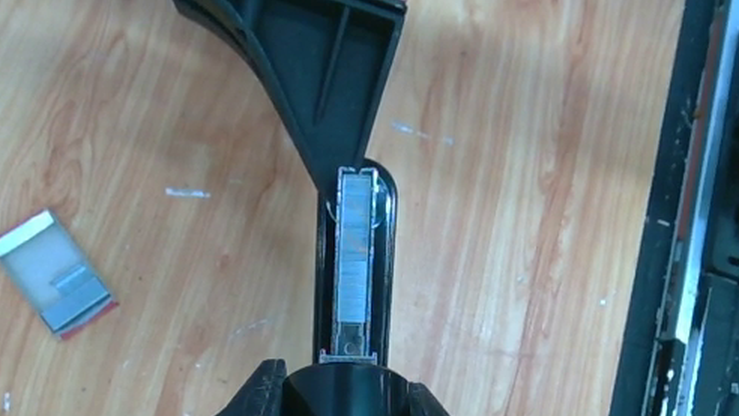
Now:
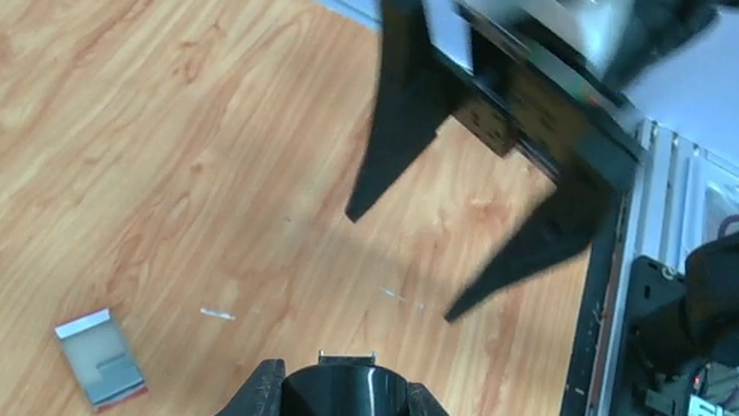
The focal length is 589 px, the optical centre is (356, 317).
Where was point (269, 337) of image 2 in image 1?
[258, 212]
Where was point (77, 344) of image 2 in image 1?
[21, 260]
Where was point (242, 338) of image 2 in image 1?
[224, 220]
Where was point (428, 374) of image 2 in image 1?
[466, 233]
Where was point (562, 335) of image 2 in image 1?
[641, 153]
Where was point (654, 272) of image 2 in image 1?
out of view
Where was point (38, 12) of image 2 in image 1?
out of view
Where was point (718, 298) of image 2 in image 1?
out of view
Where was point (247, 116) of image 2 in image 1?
out of view
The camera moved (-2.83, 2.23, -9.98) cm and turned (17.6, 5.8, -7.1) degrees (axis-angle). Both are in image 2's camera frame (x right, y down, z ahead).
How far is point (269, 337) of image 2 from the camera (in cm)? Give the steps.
In image 1: (258, 212)
Lens distortion: small
With the camera's turn undone = (258, 212) rotated by (-17.6, -5.8, 7.1) degrees = (199, 379)
Parallax in x = 199 - 269 = -70 px
Pixels from centre = 199 - 356 = -157 px
Depth = (focal length * move right - pixels from centre * move ahead) / parallax = (589 * (-2.83) - (-157) * (-9.98)) / (-70) = (-1666.87 - 1566.86) / (-70) = -3233.73 / (-70) = 46.2 cm
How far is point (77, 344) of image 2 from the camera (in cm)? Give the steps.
In image 1: (21, 260)
Lens distortion: small
With the camera's turn undone = (21, 260) rotated by (-17.6, -5.8, 7.1) degrees = (-67, 396)
Parallax in x = -67 - 77 = -144 px
Pixels from centre = -67 - 356 = -423 px
Depth = (focal length * move right - pixels from centre * move ahead) / parallax = (589 * (-2.83) - (-423) * (-9.98)) / (-144) = (-1666.87 - 4221.54) / (-144) = -5888.41 / (-144) = 40.9 cm
